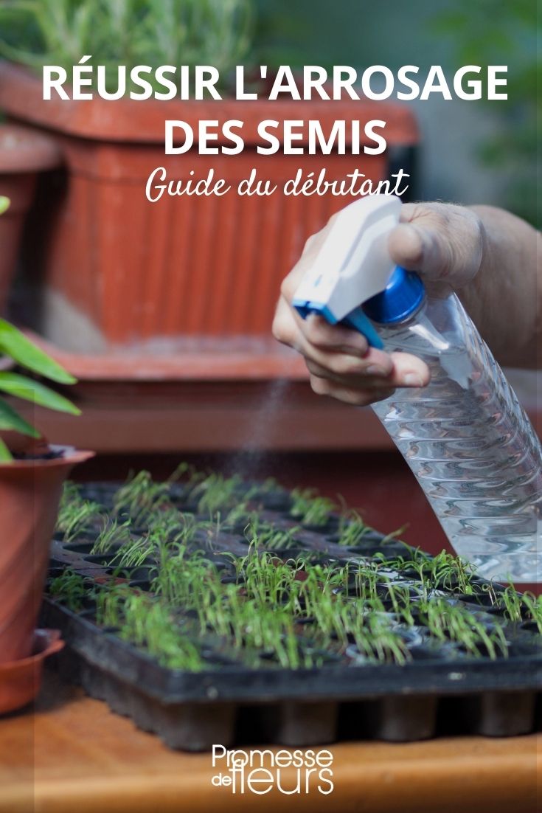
The longest measurement of the bottle cap is around 30 millimeters.
Edge to edge, the white spray trigger spans 35 millimeters.
In camera coordinates, the white spray trigger has a depth of 825 millimeters.
Looking through the camera, the bottle cap is about 851 millimeters away.
